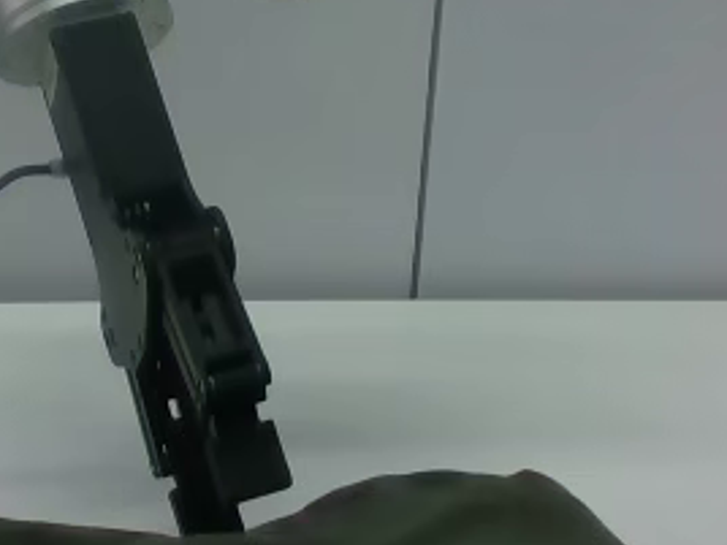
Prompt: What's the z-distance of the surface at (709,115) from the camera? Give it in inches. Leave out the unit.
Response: 32.7

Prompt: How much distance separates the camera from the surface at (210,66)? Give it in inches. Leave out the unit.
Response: 30.0

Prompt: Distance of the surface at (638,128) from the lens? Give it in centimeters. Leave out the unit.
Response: 82.3

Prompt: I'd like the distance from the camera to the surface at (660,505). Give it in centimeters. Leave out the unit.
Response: 58.9

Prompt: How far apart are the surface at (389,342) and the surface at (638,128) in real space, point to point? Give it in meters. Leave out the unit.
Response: 0.183

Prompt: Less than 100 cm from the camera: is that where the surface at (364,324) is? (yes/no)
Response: Yes.

